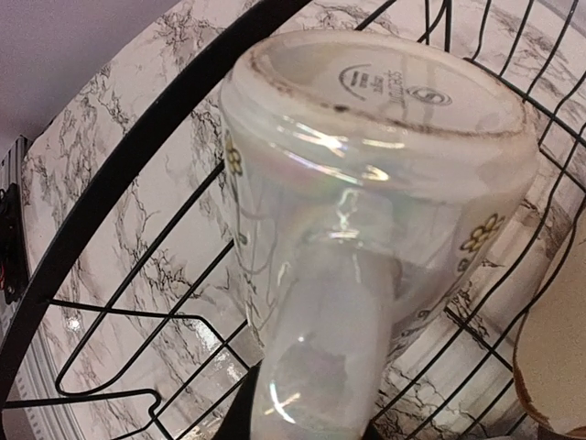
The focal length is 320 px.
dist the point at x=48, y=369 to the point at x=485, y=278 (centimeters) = 45.7
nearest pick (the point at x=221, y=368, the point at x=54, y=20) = point at x=221, y=368
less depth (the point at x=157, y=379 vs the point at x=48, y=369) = point at x=157, y=379
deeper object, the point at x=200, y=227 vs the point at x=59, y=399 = point at x=200, y=227
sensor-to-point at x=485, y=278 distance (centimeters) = 18.4
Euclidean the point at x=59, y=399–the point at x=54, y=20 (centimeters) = 52.2
